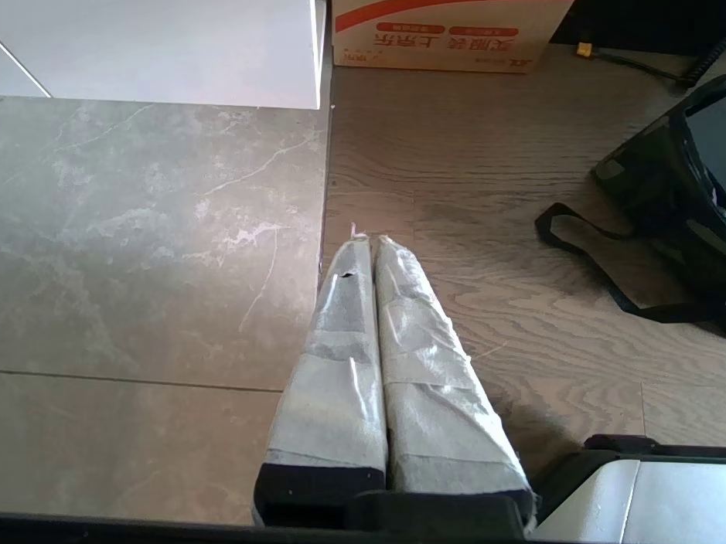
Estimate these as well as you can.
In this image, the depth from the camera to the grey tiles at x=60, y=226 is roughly 69cm.
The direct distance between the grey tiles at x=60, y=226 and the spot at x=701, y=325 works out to 91cm.
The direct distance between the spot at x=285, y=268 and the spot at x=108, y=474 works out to 35cm.
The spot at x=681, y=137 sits 59cm from the camera.
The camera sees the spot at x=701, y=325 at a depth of 72cm.
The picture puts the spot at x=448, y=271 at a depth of 71cm.
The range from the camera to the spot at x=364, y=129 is 76cm.
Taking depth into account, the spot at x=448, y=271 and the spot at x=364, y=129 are 25cm apart.
